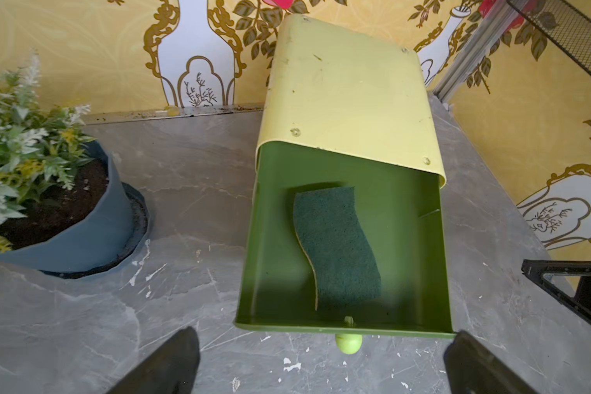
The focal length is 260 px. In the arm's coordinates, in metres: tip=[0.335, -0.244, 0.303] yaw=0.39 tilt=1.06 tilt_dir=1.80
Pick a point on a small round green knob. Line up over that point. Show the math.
Small round green knob: at (347, 341)
Going straight down, the gripper lands at: (256, 365)
Gap right in the image ≈ 0.061 m
Gap up in the image ≈ 0.013 m
Image right, in the arm's axes = (cos(yaw), sin(yaw)) = (cos(0.39), sin(0.39)) = (0.925, 0.380)
Image up, in the arm's axes = (-sin(yaw), cos(yaw)) = (-0.380, 0.925)
Move = gap right × image right + gap up × image up = 0.061 × (0.925, 0.380) + 0.013 × (-0.380, 0.925) = (0.051, 0.035) m
Goal = tip + move = (0.335, -0.244) + (0.051, 0.035) = (0.386, -0.209) m
Length of the move = √(0.051² + 0.035²) = 0.062 m
Already lined up (within 0.02 m)? 0.062 ≥ 0.02, so no
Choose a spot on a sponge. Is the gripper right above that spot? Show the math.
Sponge: at (332, 239)
Going straight down, the gripper lands at: (256, 365)
Gap right in the image ≈ 0.050 m
Gap up in the image ≈ 0.098 m
Image right, in the arm's axes = (cos(yaw), sin(yaw)) = (cos(0.39), sin(0.39)) = (0.925, 0.380)
Image up, in the arm's axes = (-sin(yaw), cos(yaw)) = (-0.380, 0.925)
Move = gap right × image right + gap up × image up = 0.050 × (0.925, 0.380) + 0.098 × (-0.380, 0.925) = (0.009, 0.110) m
Goal = tip + move = (0.335, -0.244) + (0.009, 0.110) = (0.344, -0.134) m
Length of the move = √(0.009² + 0.110²) = 0.110 m
Lined up (within 0.02 m)? 0.110 ≥ 0.02, so no
